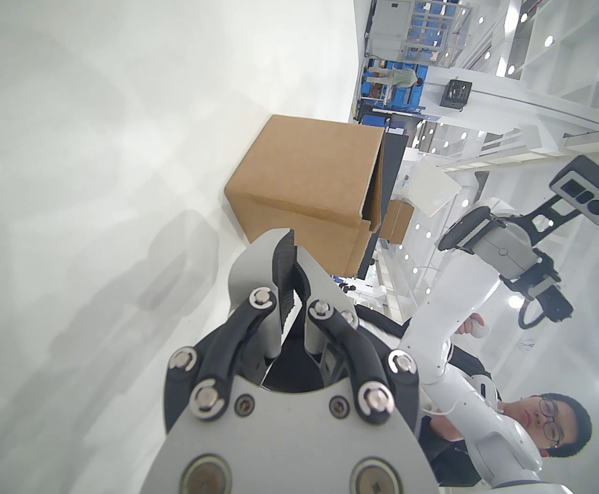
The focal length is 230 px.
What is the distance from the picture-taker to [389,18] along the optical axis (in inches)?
157.27

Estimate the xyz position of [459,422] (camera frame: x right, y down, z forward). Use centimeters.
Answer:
(37.4, 38.5, 46.3)

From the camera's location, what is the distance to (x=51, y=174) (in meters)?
0.053

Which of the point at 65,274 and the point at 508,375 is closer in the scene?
the point at 65,274

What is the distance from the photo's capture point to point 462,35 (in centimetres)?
410.8

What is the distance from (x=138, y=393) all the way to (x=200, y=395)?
0.246 ft

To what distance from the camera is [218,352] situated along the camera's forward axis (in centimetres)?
6.8

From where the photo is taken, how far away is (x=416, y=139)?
6.302 metres

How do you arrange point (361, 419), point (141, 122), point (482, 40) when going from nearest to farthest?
point (361, 419)
point (141, 122)
point (482, 40)

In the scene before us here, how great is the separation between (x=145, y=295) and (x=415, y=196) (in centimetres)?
127.7

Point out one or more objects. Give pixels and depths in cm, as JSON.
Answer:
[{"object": "carton", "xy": [308, 186], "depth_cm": 12.9}]

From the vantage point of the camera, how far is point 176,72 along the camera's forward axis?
0.082 m

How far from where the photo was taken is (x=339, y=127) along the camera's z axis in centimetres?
15.3

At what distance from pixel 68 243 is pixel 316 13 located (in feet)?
0.888

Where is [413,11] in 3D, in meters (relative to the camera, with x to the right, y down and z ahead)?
(2.359, -4.653, 3.915)

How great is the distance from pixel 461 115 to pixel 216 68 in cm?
753.3

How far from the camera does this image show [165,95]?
0.263ft
